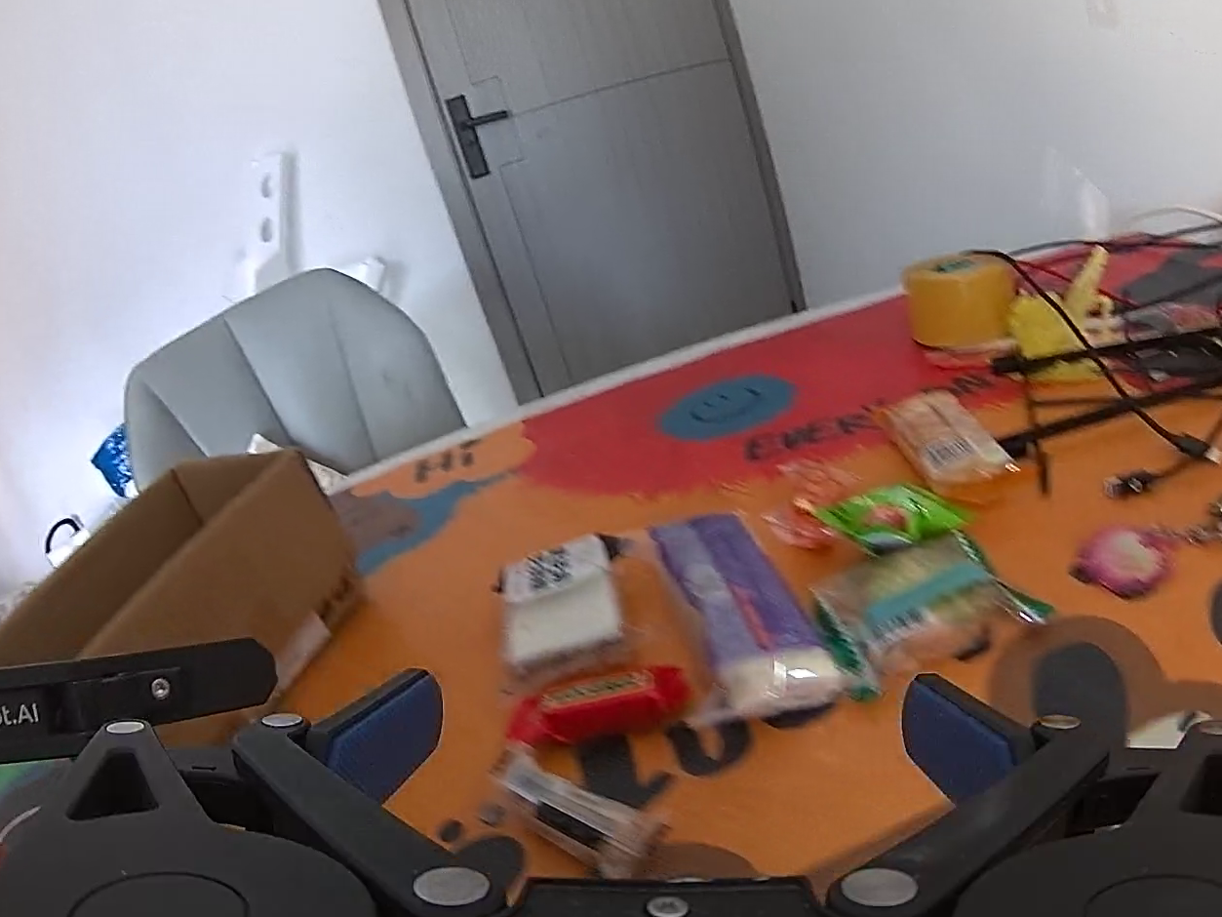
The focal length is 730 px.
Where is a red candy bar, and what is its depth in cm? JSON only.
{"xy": [611, 697], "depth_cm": 26.1}
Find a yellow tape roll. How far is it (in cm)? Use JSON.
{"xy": [954, 301], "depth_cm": 46.2}
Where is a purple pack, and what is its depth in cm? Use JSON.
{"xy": [741, 610], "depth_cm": 26.7}
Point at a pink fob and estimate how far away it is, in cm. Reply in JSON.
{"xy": [1124, 563], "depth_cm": 26.2}
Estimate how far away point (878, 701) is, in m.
0.251
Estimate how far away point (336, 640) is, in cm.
38.0
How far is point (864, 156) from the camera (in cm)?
132.9
